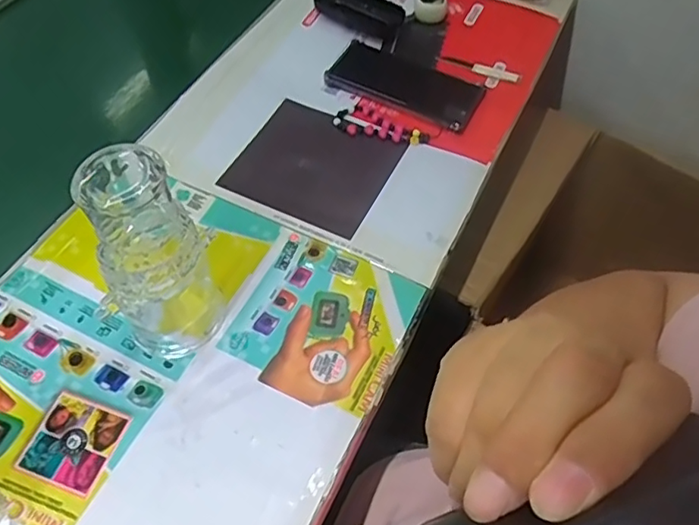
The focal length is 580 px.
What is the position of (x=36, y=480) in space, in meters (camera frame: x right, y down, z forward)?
(-0.221, 0.154, 0.413)

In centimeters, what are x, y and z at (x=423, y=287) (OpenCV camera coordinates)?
(6.4, 2.2, 50.9)

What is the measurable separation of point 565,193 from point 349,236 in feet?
1.474

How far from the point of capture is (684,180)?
0.768 meters

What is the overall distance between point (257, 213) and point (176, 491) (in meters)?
0.252

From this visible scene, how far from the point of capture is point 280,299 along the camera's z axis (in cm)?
50.0

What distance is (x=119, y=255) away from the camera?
37.6 cm

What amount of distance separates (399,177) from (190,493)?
332 millimetres

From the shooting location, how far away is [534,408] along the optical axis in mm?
149

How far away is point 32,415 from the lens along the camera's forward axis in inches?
17.27

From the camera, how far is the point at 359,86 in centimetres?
64.1

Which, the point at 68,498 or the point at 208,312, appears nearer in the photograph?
the point at 68,498

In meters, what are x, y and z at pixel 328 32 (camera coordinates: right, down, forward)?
(-0.025, -0.273, 0.695)

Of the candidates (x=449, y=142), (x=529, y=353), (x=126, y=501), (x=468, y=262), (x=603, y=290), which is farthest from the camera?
(x=468, y=262)

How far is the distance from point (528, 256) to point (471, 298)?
415 mm

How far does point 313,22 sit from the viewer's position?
709 mm

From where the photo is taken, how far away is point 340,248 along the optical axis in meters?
0.528

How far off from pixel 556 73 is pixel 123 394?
0.651m

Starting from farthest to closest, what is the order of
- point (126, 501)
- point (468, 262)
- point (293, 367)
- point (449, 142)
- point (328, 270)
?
point (468, 262)
point (449, 142)
point (328, 270)
point (293, 367)
point (126, 501)

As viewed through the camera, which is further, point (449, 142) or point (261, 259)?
point (449, 142)

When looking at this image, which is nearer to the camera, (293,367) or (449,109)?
(293,367)

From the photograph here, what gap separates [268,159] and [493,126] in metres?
0.244

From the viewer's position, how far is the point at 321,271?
0.517 m
